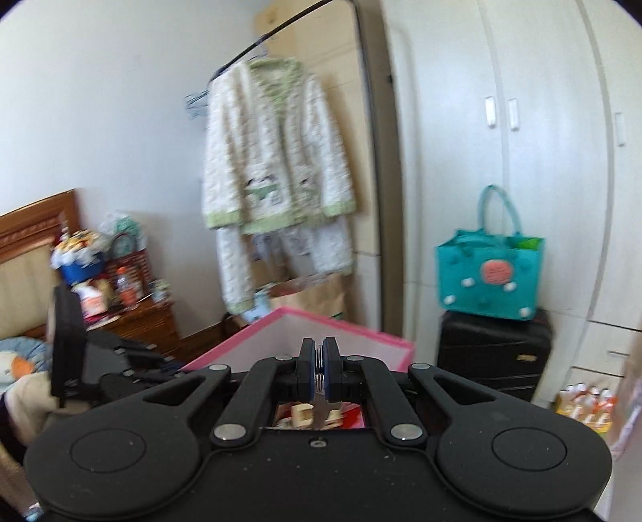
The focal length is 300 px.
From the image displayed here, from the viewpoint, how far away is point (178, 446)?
4.9cm

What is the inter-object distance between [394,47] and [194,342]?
175.9 cm

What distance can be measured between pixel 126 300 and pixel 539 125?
1.60 metres

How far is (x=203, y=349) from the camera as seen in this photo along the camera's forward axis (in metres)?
1.64

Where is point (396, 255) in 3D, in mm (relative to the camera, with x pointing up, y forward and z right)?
(97, 1279, 343)

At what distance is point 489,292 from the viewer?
29.02 inches

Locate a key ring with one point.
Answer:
(319,363)

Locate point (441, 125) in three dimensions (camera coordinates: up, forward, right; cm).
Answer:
(49.5, 81.8, 40.2)

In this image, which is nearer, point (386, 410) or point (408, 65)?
point (386, 410)

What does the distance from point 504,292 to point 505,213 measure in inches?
10.48

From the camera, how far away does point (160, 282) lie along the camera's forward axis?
1.27m

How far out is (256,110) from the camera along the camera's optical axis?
0.91 meters

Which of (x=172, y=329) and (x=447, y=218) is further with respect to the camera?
(x=172, y=329)

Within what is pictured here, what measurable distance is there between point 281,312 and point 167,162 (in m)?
1.26

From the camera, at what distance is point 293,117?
3.307ft

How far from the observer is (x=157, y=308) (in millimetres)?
1104

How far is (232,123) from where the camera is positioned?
0.88 m

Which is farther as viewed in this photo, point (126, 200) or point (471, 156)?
point (126, 200)
